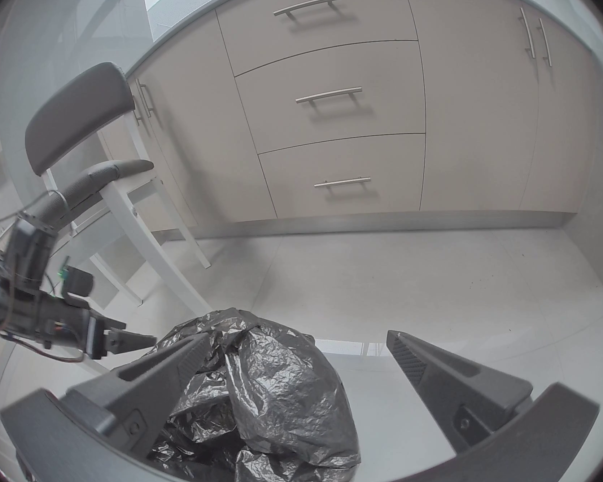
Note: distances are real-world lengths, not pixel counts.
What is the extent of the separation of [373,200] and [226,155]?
0.463 m

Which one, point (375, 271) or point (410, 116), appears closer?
point (410, 116)

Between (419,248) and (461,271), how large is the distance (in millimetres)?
148

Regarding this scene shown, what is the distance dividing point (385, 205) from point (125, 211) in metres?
0.588

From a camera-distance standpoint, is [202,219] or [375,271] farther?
[202,219]

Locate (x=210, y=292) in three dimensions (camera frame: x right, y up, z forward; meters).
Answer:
(-0.303, -0.171, 0.572)

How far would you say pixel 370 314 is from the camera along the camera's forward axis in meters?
0.413

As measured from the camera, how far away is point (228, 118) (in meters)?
0.446

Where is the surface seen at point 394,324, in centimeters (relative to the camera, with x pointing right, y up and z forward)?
(21.0, -18.8, 37.8)

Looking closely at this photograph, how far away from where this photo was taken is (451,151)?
1.228ft

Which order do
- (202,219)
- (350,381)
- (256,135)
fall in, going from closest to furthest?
(350,381)
(256,135)
(202,219)

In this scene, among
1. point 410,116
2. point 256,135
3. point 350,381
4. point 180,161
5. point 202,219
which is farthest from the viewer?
point 202,219

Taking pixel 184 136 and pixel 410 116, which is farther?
pixel 184 136

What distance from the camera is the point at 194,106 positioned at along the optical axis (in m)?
0.430

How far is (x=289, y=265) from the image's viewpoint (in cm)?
60.7

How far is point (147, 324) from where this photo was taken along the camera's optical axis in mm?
491

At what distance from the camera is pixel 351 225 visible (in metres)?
0.658

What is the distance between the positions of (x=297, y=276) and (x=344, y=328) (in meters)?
0.214

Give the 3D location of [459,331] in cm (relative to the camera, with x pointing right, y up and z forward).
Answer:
(35.0, -19.8, 31.5)

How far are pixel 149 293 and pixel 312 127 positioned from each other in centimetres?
84.4

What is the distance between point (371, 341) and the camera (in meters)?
0.359

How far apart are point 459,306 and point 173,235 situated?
125.2 centimetres

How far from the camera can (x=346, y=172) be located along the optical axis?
48.6 cm
